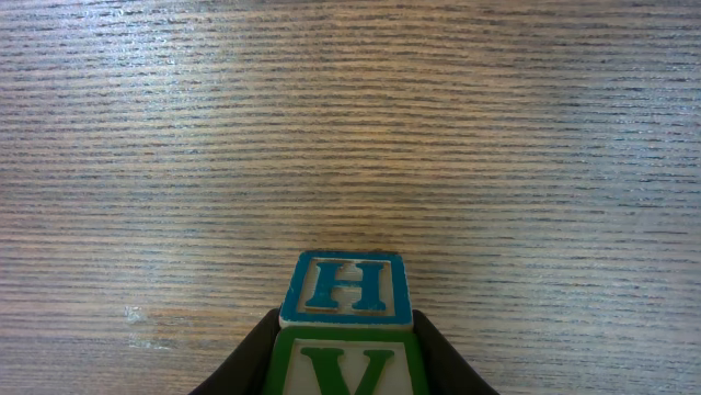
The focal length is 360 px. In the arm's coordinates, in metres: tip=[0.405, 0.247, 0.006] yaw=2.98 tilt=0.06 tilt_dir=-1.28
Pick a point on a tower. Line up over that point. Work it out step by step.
Tower: pixel (346, 301)
Where the gripper would land: (348, 290)
Offset right in the image ≈ 0.000 m
Offset up in the image ≈ 0.014 m (as if seen from straight overhead; perspective puts the point's pixel below the landing spot)
Image right, in the arm's axes = (cos(yaw), sin(yaw)) = (cos(2.98), sin(2.98)) = (-0.987, 0.161)
Image up, in the arm's axes = (-sin(yaw), cos(yaw)) = (-0.161, -0.987)
Move = offset right × image right + offset up × image up = 0.000 × (-0.987, 0.161) + 0.014 × (-0.161, -0.987) = (-0.002, -0.014) m
New position = tip + move = (0.405, 0.247) + (-0.002, -0.014) = (0.403, 0.233) m
Distance to move = √((-0.002)² + (-0.014)²) = 0.014 m
Lined up already (within 0.02 m)? 0.014 < 0.02, so yes
